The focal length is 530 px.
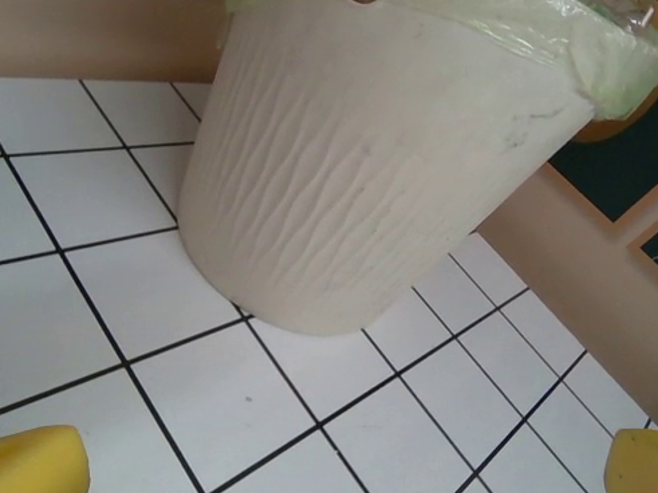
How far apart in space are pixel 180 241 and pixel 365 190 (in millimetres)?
195

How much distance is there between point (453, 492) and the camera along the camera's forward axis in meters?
0.395

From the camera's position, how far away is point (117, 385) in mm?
332

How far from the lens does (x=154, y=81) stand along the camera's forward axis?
0.583 m

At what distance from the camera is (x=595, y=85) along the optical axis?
0.276 m

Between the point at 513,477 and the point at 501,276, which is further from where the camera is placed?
the point at 501,276

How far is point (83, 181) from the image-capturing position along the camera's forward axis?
43.2cm

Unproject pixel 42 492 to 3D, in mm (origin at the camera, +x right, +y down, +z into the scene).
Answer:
(-45, 38, 82)

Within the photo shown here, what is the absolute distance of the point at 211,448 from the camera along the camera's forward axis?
0.332 m

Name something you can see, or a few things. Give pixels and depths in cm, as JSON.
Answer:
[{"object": "pale yellow-green bag", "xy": [556, 31], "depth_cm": 25.7}, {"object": "wooden wall rail", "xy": [60, 18], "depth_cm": 47.4}, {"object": "bin", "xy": [369, 165], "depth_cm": 29.8}]

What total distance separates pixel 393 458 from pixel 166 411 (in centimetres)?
17.0

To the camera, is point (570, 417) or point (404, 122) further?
point (570, 417)

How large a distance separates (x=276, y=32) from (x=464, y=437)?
1.132 ft

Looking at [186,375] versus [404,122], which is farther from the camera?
[186,375]

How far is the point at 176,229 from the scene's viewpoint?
0.446m

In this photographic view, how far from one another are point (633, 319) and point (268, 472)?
0.527m

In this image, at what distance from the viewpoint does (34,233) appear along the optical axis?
37.8 centimetres

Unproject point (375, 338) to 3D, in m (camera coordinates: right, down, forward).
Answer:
(0.042, 0.082, 0.470)
